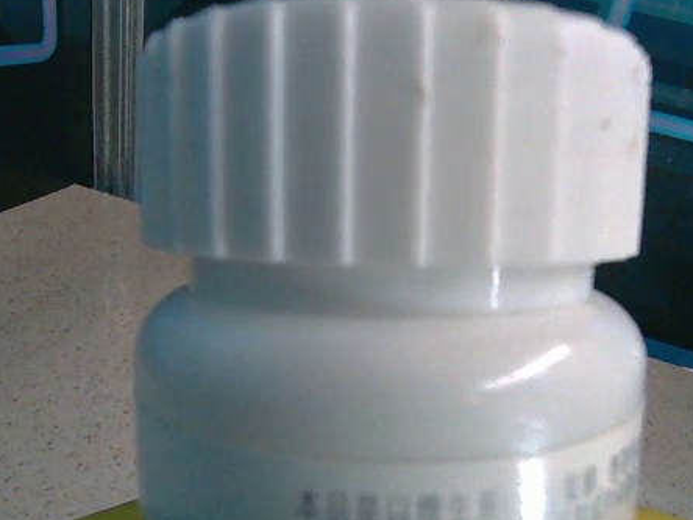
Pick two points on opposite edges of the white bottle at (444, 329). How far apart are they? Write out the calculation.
Physical span: about 4.8 cm
Opposite edges: (144, 326), (638, 331)
Span in the image = sqrt((638 - 144)^2 + (331 - 326)^2) = 494 px
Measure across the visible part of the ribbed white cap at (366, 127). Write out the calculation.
Physical span: about 4.9 cm
Opposite edges: (138, 125), (646, 131)
Span in the image = sqrt((646 - 138)^2 + (131 - 125)^2) = 508 px
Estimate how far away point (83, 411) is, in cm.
38.6
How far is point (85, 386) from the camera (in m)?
0.407
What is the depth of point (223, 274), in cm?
5.3
